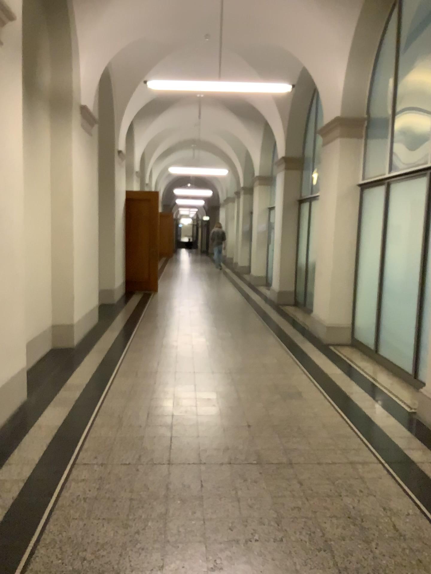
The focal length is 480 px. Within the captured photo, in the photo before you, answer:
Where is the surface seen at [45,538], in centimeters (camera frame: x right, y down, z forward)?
(-83, 123, 234)

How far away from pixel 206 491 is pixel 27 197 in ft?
11.4

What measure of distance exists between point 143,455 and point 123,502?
1.83 feet

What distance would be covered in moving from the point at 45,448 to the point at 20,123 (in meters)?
2.43

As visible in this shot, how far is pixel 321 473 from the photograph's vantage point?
3.05 meters

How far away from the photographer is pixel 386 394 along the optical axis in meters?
4.55

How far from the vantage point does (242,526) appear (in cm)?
249

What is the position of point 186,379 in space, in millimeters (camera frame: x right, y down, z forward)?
(-300, 935, 4820)

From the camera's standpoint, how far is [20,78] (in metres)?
3.72

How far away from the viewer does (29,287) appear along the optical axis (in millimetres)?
4461

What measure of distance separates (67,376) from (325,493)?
2846 millimetres

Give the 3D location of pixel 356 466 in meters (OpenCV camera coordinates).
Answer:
(0.92, 1.18, 3.15)

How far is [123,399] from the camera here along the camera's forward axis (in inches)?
166

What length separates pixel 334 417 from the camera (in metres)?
3.96

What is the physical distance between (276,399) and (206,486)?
1617 millimetres

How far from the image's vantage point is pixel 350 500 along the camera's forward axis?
276 centimetres

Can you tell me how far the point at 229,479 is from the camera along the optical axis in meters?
2.94
